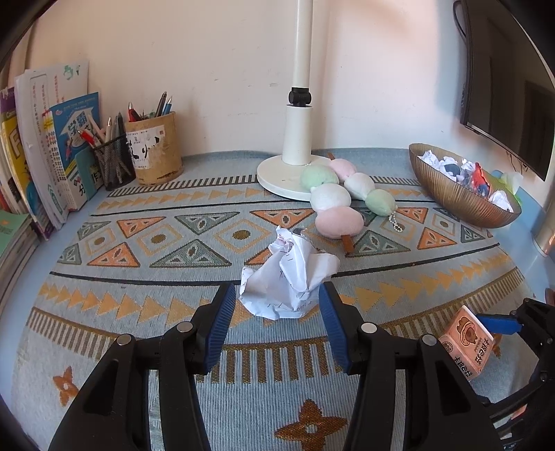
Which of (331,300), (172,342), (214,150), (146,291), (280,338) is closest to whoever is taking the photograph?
(172,342)

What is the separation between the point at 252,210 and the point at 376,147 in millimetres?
332

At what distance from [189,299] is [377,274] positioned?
174mm

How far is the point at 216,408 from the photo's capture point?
9.8 cm

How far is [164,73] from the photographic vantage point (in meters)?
0.277

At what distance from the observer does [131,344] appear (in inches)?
2.36

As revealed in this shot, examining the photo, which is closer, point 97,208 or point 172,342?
point 172,342

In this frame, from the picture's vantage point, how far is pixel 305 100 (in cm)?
28.4

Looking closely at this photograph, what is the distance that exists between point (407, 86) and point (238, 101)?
36.1 centimetres

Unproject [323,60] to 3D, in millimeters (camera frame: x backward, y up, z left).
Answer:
(-292, 315, -90)

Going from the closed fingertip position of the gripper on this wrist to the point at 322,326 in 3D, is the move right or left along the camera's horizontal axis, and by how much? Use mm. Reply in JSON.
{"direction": "right", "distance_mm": 36}

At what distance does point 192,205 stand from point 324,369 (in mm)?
250

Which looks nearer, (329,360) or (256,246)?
(329,360)

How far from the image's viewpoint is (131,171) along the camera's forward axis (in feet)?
1.135

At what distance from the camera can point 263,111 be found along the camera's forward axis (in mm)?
353

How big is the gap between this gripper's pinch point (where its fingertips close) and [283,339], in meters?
0.045

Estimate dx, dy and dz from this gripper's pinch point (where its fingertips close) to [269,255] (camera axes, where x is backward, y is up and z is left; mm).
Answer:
(-77, 12, 5)

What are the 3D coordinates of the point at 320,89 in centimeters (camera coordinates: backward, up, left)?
(-33.1, 26.7, -8.5)

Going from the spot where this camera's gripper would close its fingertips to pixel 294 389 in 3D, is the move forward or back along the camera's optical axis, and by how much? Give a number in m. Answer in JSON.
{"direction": "back", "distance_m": 0.020}

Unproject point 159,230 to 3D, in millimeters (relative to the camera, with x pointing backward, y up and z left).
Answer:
(-234, 1, 142)

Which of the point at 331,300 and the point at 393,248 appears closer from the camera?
the point at 331,300

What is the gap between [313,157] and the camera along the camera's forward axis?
1.225ft

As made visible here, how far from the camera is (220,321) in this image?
0.087 metres

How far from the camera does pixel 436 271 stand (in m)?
0.185

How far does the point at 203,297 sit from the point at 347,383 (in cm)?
13.1

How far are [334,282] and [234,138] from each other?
0.330m

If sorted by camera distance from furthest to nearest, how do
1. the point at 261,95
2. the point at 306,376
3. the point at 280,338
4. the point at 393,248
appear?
the point at 261,95, the point at 393,248, the point at 280,338, the point at 306,376
